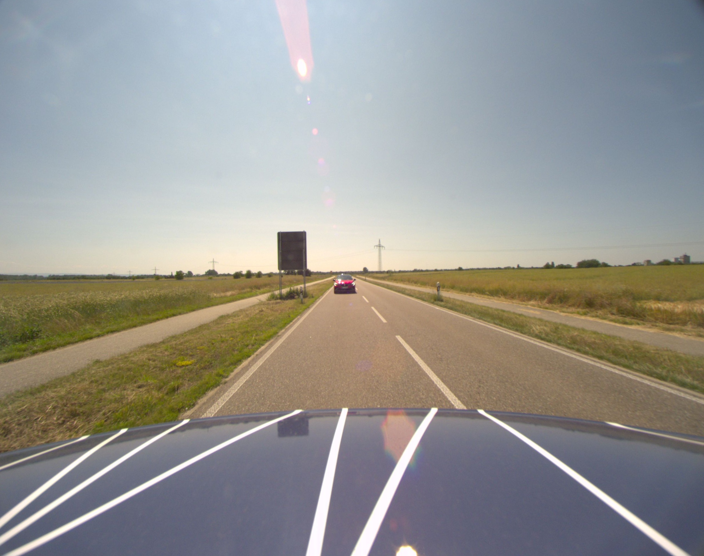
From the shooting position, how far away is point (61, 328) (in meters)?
8.90

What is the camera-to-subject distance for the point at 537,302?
647 inches

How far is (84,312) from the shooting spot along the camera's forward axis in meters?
10.6

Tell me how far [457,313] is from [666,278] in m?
34.1

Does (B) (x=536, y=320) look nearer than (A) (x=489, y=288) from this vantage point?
Yes

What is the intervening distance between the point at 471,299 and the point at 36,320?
73.4 feet

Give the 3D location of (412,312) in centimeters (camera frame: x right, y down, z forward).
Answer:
(255, 148, 1128)

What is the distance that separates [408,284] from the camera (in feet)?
140

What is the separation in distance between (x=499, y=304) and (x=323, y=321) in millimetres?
12316

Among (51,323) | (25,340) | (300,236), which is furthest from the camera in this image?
(300,236)

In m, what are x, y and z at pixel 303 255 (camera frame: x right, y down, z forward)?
(-3.83, -1.77, 20.59)

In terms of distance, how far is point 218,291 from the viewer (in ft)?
73.3

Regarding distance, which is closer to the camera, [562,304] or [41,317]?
[41,317]

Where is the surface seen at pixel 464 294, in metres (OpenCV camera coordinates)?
(9.91, 1.40, 23.70)

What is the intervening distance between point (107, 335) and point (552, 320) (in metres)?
17.0

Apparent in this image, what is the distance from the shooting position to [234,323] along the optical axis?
1030 centimetres

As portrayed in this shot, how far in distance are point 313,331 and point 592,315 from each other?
1254 cm

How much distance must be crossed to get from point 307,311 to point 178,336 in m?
5.30

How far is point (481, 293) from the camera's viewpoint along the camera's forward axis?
2348 centimetres

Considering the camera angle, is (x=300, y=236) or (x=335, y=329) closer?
(x=335, y=329)

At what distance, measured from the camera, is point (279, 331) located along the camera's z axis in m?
7.80

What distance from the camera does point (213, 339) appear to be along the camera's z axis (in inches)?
294

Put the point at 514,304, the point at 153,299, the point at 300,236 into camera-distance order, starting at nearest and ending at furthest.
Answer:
the point at 153,299
the point at 514,304
the point at 300,236
